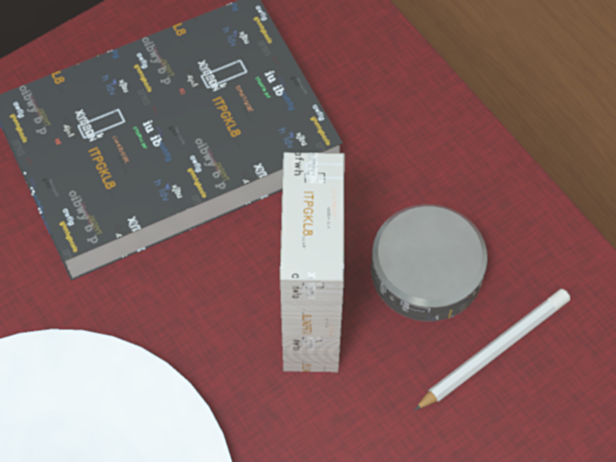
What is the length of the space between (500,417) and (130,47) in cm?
41.0

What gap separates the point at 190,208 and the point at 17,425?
203 millimetres

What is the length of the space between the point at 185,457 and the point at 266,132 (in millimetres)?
260

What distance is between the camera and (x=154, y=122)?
3.633 feet

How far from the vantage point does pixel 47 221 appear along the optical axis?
42.06 inches

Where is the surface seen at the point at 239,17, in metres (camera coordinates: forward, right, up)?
(1.152, -0.055, 0.172)

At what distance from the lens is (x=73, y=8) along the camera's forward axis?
1.46 m

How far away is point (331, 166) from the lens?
3.100 ft

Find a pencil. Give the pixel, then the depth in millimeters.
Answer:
(495, 348), 1050 millimeters

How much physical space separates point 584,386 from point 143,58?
0.43 m

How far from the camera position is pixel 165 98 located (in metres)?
1.12

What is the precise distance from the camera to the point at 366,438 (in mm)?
1030

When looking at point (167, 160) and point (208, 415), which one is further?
point (167, 160)

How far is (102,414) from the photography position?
1.03 meters

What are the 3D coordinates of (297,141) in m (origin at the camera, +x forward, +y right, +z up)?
(1.100, -0.008, 0.069)

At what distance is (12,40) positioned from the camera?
1443 millimetres
